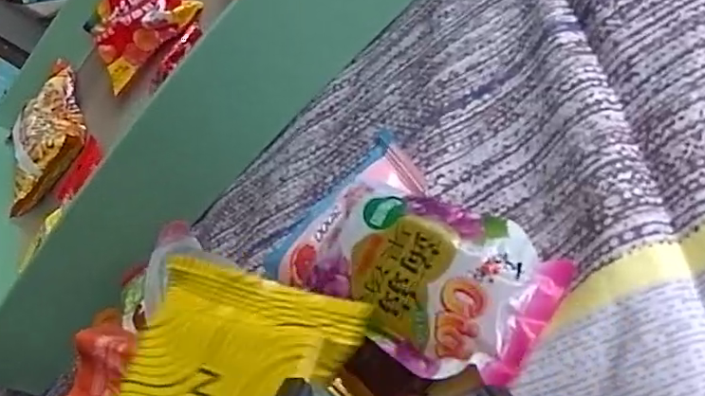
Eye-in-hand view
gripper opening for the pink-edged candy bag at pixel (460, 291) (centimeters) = 4.7
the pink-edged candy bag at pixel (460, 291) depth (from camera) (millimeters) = 188
